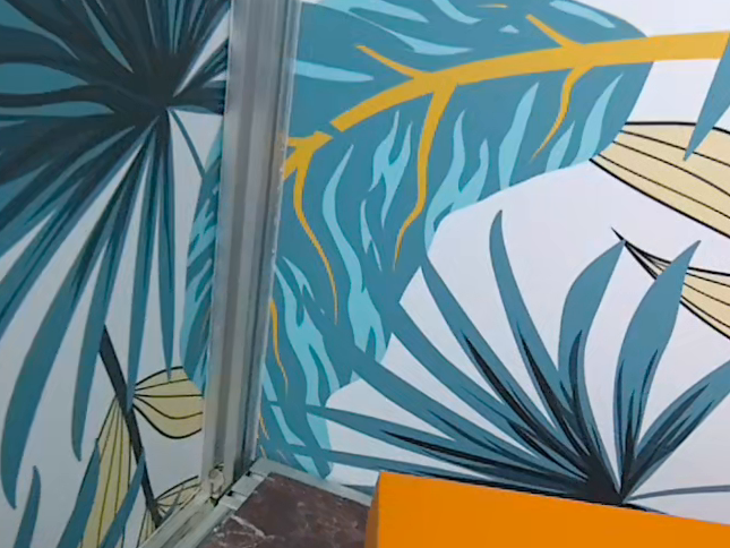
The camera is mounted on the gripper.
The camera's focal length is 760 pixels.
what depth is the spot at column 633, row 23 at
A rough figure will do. I'd estimate 48 centimeters.
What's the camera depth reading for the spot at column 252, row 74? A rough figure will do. 54 centimeters, roughly.
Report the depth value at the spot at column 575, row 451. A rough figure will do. Looks like 55 centimeters.
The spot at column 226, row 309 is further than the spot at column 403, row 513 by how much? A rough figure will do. It's 22 centimeters farther away.
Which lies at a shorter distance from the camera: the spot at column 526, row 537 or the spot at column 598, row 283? Going with the spot at column 526, row 537.
